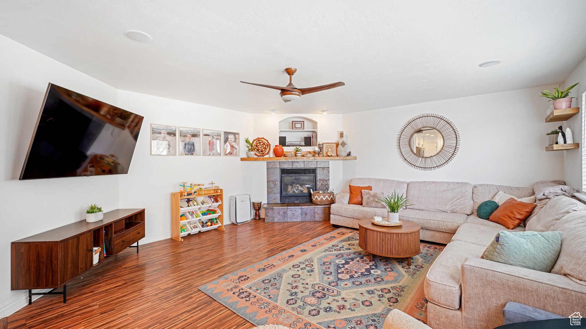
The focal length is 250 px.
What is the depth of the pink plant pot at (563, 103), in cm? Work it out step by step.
Edges: (552, 104), (571, 102)
True size ≈ 22.8 cm
Apparent size = √((571 − 552)² + (104 − 102)²) = 19 px
Depth = focal length × true size / apparent size = 250 × 22.8 / 19 = 300.0 cm
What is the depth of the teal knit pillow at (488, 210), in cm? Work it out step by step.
Edges: (492, 200), (479, 217)
True size ≈ 33.2 cm
Apparent size = √((492 − 479)² + (217 − 200)²) = 21 px
Depth = focal length × true size / apparent size = 250 × 33.2 / 21 = 395.2 cm
